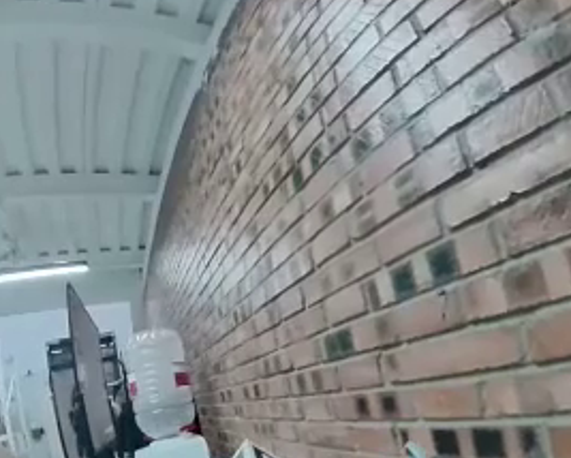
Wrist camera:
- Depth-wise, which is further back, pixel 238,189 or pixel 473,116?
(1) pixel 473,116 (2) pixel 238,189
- 2
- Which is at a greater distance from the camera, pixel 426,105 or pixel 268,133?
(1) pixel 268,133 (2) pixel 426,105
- 1
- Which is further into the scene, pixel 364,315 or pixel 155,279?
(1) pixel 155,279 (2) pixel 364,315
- 1
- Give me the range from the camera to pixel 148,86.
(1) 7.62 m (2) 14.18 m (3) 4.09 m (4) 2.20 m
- 4
